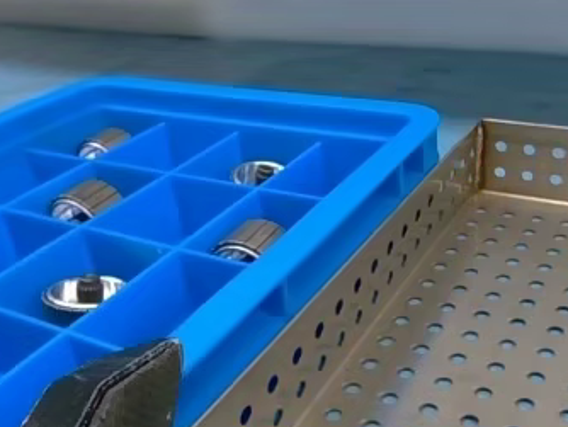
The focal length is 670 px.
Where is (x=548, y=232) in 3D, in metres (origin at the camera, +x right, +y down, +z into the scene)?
(0.131, 0.009, 0.323)

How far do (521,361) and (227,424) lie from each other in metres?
0.12

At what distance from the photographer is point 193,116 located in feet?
1.31

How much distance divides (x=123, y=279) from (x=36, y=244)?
0.174 feet

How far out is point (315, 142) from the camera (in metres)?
0.35

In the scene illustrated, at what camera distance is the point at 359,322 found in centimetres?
26.1

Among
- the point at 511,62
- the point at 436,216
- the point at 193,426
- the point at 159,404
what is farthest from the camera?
the point at 511,62

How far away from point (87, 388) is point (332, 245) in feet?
0.56

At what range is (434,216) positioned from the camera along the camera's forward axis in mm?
319

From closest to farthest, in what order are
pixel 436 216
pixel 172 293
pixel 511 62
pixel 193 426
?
pixel 193 426 < pixel 172 293 < pixel 436 216 < pixel 511 62

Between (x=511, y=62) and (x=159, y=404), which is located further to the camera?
(x=511, y=62)

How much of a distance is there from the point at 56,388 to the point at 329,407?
0.17 meters

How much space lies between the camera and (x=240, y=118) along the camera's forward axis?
1.262ft

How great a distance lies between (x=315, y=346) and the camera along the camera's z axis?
23.0 centimetres

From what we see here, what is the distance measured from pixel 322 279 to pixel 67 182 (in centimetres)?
17.2

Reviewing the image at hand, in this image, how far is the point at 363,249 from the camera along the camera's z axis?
0.822 ft

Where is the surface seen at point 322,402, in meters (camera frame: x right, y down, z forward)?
(0.014, 0.068, 0.234)

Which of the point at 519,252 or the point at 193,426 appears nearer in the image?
the point at 193,426

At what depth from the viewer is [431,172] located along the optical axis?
0.30m

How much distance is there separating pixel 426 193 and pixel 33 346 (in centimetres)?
17.5

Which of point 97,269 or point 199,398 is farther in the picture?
point 97,269

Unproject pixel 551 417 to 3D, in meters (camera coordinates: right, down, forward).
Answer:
(0.091, 0.069, 0.214)

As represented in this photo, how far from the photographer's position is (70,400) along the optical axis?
2.95 inches
